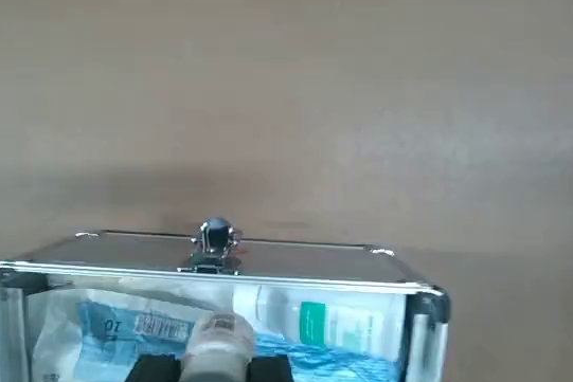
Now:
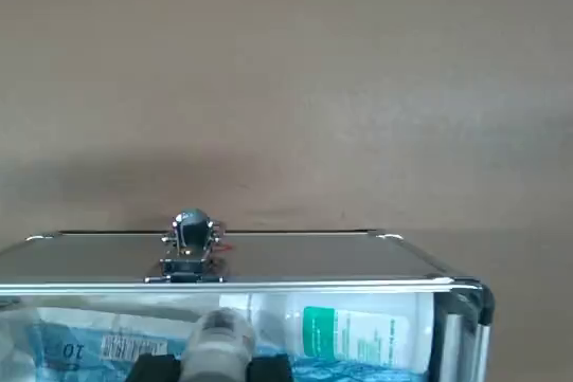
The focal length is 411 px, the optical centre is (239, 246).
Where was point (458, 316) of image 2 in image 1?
[423, 316]
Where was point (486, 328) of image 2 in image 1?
[444, 325]
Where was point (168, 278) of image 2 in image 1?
[195, 269]
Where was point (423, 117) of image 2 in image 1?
[417, 152]
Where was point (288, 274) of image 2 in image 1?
[289, 273]
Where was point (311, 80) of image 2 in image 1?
[323, 116]
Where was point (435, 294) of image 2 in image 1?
[407, 296]
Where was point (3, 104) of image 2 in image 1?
[66, 122]
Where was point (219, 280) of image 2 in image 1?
[235, 274]
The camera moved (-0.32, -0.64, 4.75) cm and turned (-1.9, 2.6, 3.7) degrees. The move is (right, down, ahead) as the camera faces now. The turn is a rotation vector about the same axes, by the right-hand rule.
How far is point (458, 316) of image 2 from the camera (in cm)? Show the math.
Match in image 1: (423, 316)
Lens distortion: small
Without the rotation = (423, 316) rotated by (1.9, -2.6, -3.7) degrees = (404, 290)
Parallax in x = 404 − 458 = -54 px
Pixels from centre = 404 − 239 = 165 px
Depth = (focal length × move right − pixels from centre × move ahead) / parallax = (411 × (-0.32) − 165 × 4.75) / (-54) = (-131.52 − 783.75) / (-54) = -915.27 / (-54) = 16.9 cm
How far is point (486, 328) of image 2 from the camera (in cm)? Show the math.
Match in image 1: (444, 325)
Lens distortion: small
Without the rotation = (444, 325) rotated by (1.9, -2.6, -3.7) degrees = (424, 297)
Parallax in x = 424 − 486 = -62 px
Pixels from centre = 424 − 239 = 185 px
Depth = (focal length × move right − pixels from centre × move ahead) / parallax = (411 × (-0.32) − 185 × 4.75) / (-62) = (-131.52 − 878.75) / (-62) = -1010.27 / (-62) = 16.3 cm
